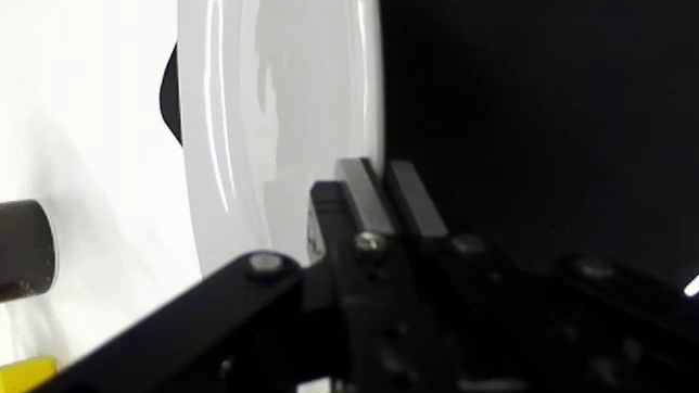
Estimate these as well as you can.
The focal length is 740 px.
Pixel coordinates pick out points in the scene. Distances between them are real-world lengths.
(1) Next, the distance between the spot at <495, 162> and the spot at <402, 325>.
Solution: 20.3 centimetres
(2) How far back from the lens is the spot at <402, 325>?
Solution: 10.4 centimetres
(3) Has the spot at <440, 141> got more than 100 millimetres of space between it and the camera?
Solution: Yes
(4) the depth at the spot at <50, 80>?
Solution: 59.2 centimetres
